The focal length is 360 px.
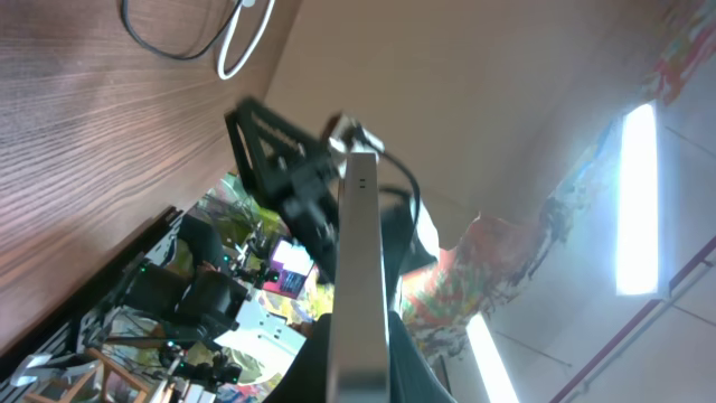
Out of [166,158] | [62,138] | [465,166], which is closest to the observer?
[62,138]

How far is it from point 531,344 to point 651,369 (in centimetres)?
91.0

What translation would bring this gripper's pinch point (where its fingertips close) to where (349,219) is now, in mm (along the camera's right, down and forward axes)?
(-1, -29, -2)

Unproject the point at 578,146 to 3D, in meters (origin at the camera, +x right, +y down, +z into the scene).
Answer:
(0.553, -0.142, 0.905)

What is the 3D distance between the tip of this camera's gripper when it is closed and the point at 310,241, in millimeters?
253

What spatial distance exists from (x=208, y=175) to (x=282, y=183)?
1.570 feet

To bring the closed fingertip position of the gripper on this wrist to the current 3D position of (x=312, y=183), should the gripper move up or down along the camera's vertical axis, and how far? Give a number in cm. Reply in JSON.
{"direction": "up", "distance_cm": 5.0}

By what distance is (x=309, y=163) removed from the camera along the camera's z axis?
304mm

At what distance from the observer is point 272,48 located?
0.731 metres

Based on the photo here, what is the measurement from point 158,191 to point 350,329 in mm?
521

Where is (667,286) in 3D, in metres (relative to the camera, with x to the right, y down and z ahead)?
(1.568, 0.425, 1.823)

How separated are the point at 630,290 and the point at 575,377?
118.4 centimetres

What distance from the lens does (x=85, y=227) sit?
0.361 meters

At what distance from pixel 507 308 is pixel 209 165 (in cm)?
293.9

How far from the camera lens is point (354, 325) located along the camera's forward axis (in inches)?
2.66

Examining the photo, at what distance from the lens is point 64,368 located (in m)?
0.378

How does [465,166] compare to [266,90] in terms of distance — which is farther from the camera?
[465,166]

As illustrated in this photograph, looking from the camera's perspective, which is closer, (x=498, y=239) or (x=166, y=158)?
(x=166, y=158)

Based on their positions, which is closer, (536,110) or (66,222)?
(66,222)

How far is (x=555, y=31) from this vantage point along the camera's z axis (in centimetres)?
79.1

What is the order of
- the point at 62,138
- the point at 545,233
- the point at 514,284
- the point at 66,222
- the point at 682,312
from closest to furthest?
the point at 62,138
the point at 66,222
the point at 682,312
the point at 545,233
the point at 514,284

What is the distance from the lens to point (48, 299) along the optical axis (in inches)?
14.01

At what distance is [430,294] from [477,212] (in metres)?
2.192

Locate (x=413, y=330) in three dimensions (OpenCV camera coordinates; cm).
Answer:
(48.9, 115.1, 324.8)

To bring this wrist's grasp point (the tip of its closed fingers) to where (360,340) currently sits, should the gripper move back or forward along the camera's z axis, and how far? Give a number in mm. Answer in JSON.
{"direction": "back", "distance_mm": 30}

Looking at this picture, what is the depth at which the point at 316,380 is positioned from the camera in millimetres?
61

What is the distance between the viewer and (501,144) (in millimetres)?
915
